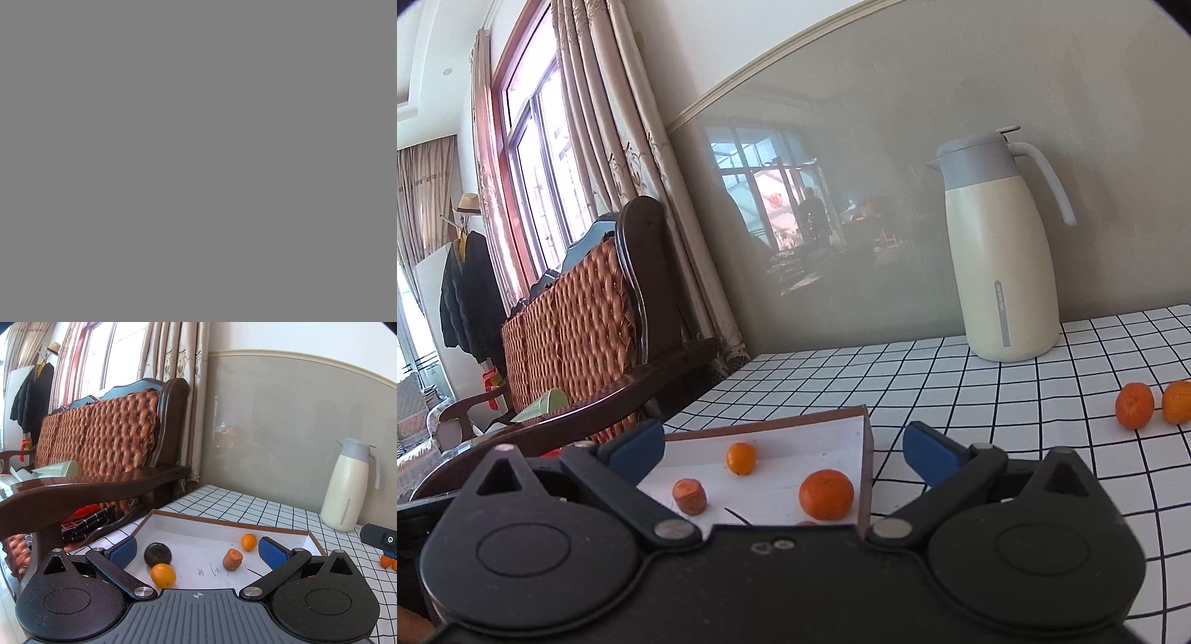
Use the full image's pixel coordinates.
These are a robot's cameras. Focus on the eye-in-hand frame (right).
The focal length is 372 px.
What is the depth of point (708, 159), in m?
0.69
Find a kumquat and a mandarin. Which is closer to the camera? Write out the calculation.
Kumquat: pixel (741, 457), depth ≈ 35.1 cm
Mandarin: pixel (825, 494), depth ≈ 25.2 cm
Comparison: 25.2 < 35.1
Answer: mandarin
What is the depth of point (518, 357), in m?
1.36
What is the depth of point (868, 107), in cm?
48.8
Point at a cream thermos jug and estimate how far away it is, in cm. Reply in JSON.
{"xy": [1001, 257], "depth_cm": 35.2}
